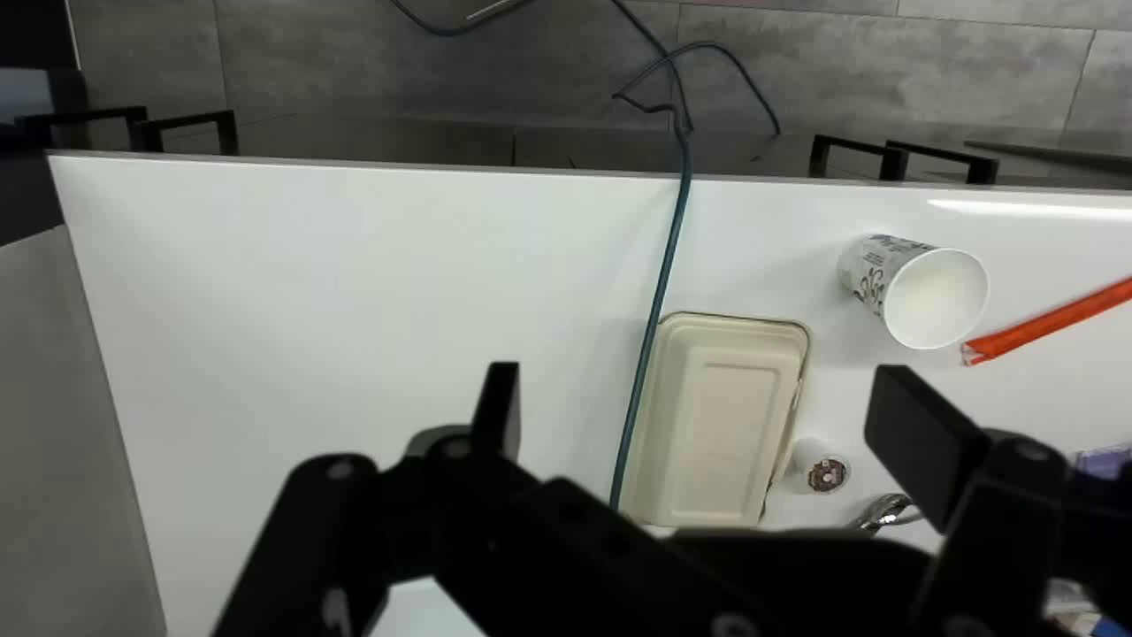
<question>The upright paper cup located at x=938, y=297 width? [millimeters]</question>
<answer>84 mm</answer>
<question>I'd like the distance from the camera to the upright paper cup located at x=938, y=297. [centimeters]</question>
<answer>53.6 cm</answer>
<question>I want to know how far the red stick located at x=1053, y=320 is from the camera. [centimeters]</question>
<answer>66.2 cm</answer>
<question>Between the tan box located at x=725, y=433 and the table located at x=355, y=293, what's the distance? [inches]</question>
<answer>14.4 in</answer>
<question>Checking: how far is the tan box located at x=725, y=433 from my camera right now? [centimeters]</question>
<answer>59.5 cm</answer>
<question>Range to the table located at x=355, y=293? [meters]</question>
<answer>0.599 m</answer>
